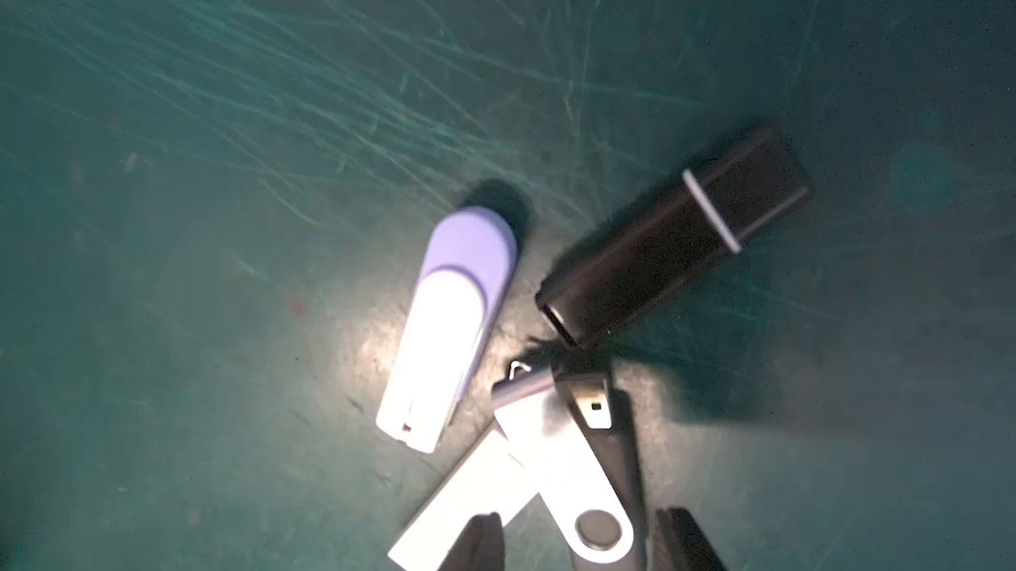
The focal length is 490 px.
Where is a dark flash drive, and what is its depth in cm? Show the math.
Pixel: (705, 215)
Edge pixels: (548, 317), (795, 157)
Size in the image = √((795 - 548)² + (317 - 157)²) = 294 px
Real size ≈ 5.7 cm
Distance from the camera = focal length × real size / size in the image = 490 × 5.7 / 294 = 9.5 cm
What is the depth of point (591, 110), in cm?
10.0
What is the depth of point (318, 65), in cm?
10.8
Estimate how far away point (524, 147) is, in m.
0.105
